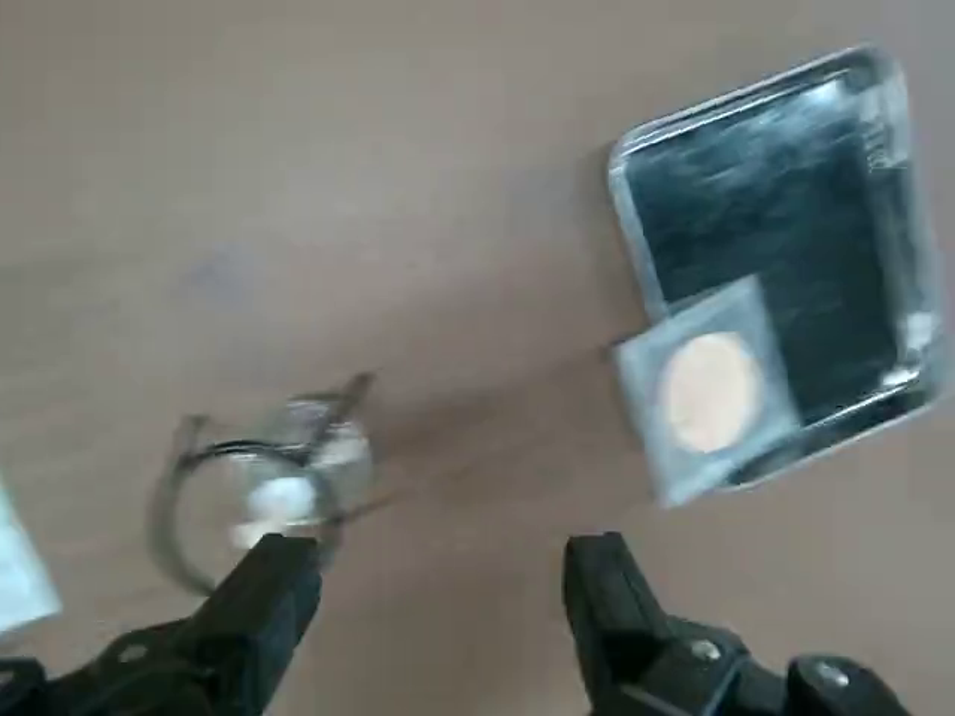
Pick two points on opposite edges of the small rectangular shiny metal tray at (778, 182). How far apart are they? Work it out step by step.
Physical span: about 26.6 cm
Edge pixels: (737, 92), (863, 432)
Span in the image = sqrt((863 - 737)^2 + (432 - 92)^2) = 363 px
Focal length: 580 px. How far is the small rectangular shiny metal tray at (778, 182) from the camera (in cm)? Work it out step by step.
Depth = focal length * physical span / span in the image = 580 * 26.6 / 363 = 42.5 cm
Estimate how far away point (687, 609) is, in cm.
45.2
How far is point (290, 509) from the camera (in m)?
0.392
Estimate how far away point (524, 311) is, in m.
0.391
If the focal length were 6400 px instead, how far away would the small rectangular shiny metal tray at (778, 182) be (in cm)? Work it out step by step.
Depth = focal length * physical span / span in the image = 6400 * 26.6 / 363 = 469.0 cm
